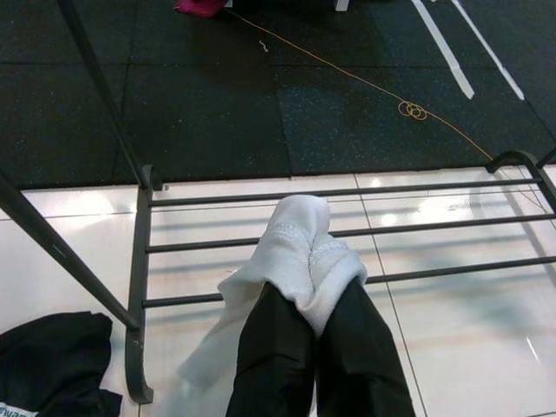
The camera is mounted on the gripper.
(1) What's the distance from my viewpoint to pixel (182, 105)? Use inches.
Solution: I'd estimate 40.0in.
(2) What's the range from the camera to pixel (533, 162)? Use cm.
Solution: Roughly 91.3cm.
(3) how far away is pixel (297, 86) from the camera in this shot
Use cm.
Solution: Depth: 111.0cm.
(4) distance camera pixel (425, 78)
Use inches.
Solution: The camera is 47.7in from pixel (425, 78).
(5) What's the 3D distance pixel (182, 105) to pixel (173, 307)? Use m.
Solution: Close to 0.580m.
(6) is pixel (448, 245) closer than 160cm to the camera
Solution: Yep
